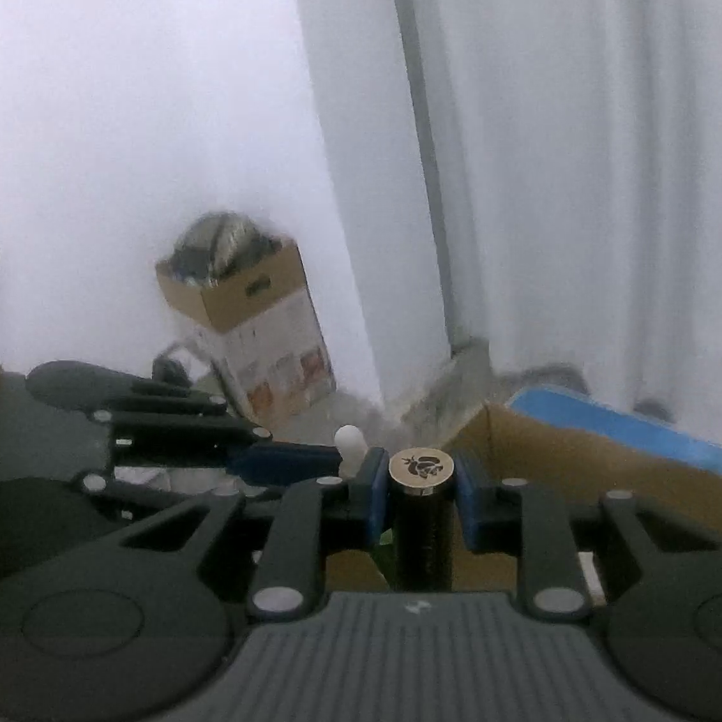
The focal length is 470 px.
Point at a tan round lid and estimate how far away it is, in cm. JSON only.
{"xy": [420, 472], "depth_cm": 11.6}
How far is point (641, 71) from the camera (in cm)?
73.2
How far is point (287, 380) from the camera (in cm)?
137.9
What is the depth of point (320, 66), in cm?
92.3
